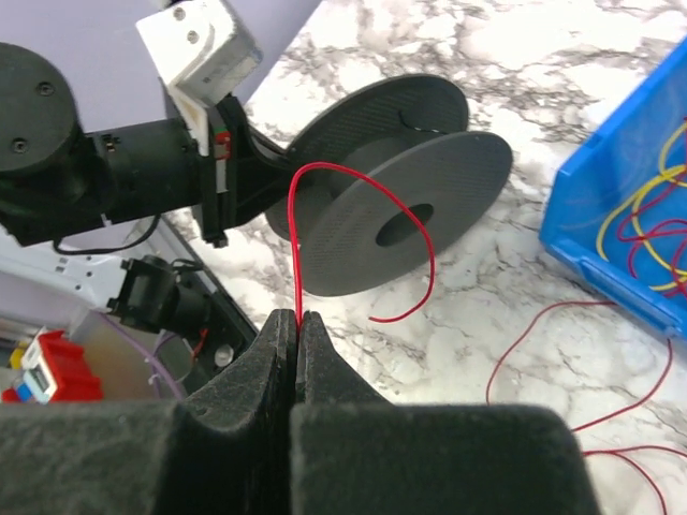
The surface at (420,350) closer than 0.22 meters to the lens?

No

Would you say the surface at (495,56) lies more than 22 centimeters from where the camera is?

Yes

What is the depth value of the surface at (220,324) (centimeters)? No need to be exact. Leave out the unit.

62

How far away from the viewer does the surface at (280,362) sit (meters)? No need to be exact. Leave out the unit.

0.10

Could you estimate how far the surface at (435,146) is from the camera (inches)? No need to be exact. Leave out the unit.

12

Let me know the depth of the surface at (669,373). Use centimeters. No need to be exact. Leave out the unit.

36

